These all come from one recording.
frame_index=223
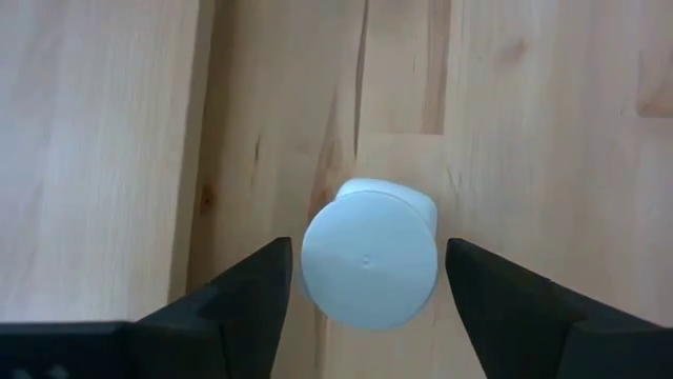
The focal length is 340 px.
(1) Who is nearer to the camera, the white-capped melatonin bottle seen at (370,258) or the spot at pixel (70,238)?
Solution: The white-capped melatonin bottle seen at (370,258).
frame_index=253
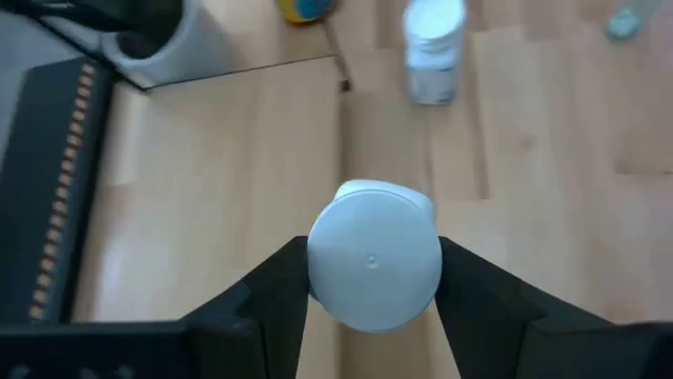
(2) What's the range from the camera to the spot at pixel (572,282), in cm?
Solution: 24.5cm.
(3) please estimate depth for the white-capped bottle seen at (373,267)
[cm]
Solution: 9.5cm.
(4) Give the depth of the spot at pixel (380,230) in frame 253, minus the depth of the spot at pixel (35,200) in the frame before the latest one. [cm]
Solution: -7.1cm.
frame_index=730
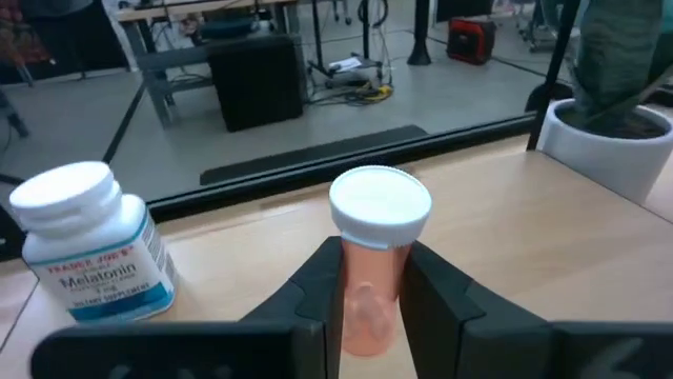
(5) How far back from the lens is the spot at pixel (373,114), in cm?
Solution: 273.9cm.
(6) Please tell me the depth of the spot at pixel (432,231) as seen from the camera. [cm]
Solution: 23.7cm.
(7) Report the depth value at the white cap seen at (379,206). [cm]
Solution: 8.4cm.
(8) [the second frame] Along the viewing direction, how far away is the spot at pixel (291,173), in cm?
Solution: 27.4cm.
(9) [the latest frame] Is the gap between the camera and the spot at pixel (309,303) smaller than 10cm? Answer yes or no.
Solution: Yes.
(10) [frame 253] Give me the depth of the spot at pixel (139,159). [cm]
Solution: 31.5cm.
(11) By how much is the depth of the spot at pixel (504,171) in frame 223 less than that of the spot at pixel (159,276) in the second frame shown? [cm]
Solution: 11.0cm.
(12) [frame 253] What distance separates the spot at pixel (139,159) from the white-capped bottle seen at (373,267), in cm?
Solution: 29.9cm.
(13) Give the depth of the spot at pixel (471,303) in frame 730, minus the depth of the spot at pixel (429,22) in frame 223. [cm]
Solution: -11.6cm.
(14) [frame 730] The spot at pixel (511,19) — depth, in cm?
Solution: 453.0cm.
